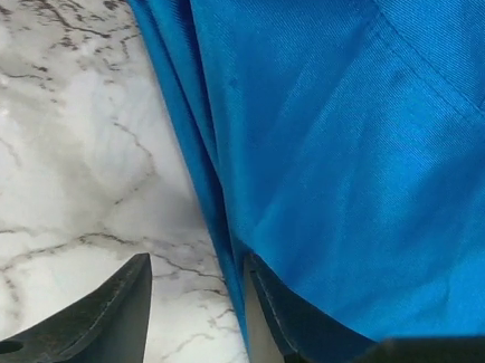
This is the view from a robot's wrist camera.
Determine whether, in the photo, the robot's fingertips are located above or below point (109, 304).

The robot's fingertips appear above point (109, 304) in the photo.

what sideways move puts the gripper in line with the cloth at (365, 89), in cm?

That's 5.9 cm to the right.

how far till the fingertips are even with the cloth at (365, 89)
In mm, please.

About 46 mm.

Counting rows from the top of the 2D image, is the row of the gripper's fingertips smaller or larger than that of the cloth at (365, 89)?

The row number is larger for the gripper's fingertips.

